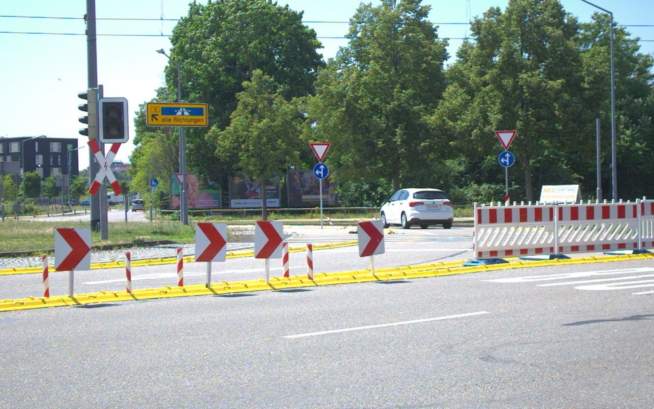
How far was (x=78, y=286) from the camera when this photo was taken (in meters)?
16.3

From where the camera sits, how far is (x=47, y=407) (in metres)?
7.80

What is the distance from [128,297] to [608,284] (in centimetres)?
685

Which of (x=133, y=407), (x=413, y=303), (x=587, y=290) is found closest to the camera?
(x=133, y=407)

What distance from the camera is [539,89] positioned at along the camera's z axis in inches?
2150

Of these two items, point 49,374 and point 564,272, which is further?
point 564,272

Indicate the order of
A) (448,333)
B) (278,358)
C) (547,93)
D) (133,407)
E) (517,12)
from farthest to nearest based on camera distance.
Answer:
(517,12) > (547,93) > (448,333) > (278,358) > (133,407)

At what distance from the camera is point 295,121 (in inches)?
2654

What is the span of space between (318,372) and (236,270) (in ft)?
32.1

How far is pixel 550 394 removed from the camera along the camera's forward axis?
819 centimetres

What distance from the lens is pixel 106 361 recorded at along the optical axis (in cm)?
954

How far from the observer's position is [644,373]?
9053 millimetres

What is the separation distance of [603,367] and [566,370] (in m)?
0.35

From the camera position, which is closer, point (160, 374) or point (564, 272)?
point (160, 374)

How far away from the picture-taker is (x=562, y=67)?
2184 inches

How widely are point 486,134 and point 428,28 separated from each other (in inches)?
450

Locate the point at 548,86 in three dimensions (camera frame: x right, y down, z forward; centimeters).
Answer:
(1021, -543, 5406)

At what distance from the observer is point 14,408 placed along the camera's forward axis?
7.76 meters

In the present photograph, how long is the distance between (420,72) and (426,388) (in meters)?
58.6

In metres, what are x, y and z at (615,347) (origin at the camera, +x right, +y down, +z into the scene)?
(2.56, 1.27, 10.42)

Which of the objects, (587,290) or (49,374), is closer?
(49,374)

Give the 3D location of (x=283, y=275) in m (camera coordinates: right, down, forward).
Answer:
(-0.68, 1.08, 18.17)

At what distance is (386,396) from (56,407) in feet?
7.38
